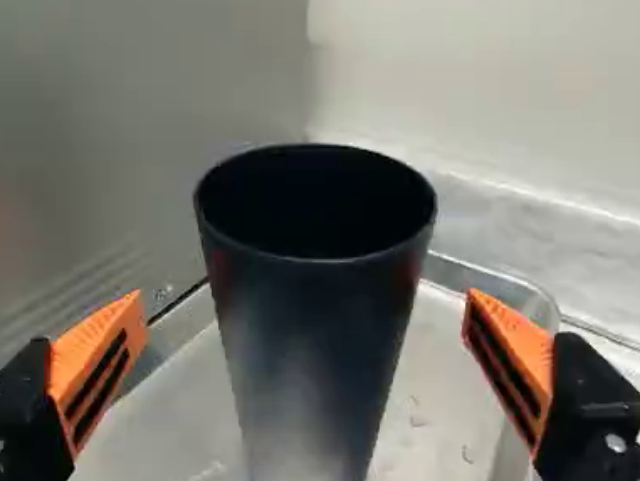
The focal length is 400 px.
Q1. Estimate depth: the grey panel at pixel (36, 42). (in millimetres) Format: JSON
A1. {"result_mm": 152}

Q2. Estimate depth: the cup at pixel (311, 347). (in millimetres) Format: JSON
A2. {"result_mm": 131}

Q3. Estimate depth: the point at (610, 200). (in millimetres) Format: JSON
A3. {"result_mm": 321}

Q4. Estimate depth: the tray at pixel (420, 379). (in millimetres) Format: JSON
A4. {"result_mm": 286}

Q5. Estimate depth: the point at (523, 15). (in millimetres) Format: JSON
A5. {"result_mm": 295}

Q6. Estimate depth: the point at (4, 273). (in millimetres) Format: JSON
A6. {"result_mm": 176}

